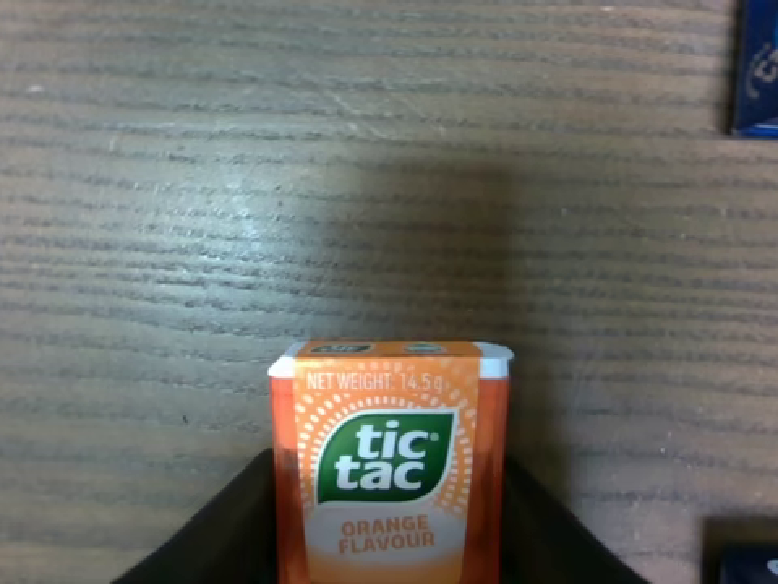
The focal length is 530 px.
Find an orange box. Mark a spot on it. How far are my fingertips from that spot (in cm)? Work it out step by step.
Where the fingertips would meet: pixel (379, 488), depth ≈ 9.6 cm
Orange box: pixel (391, 406), depth ≈ 7.6 cm
Forward = object depth - fingertip depth = 7.6 - 9.6 = -2.0 cm
Right of the fingertips ≈ 0.2 cm
Down from the fingertips ≈ -1.9 cm
Straight-line distance = sqrt(forward^2 + right^2 + down^2) = sqrt((-2.0)^2 + 0.2^2 + (-1.9)^2) = 2.8 cm
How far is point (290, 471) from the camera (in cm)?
7.7
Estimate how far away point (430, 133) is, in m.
0.093
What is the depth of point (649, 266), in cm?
9.5
